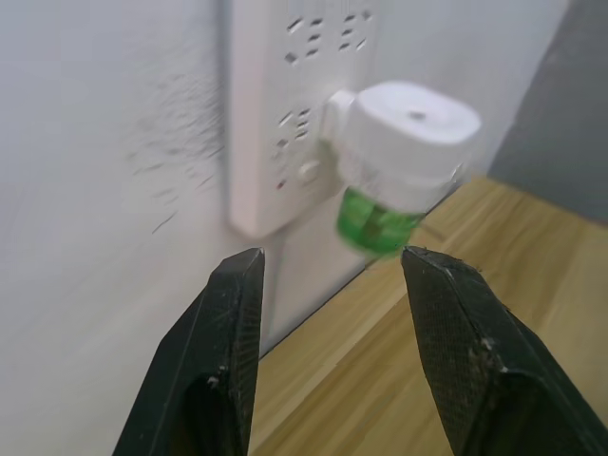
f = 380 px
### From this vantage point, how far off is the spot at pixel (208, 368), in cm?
I'd say 5.9 cm.

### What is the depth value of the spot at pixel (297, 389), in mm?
324 mm, roughly.

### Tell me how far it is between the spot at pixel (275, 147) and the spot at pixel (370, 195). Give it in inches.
Estimated: 2.0 in.

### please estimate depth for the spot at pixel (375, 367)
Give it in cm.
The depth is 33.9 cm.

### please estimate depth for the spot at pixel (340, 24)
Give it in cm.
16.8 cm.

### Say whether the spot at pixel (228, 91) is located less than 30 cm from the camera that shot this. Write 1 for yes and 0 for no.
1

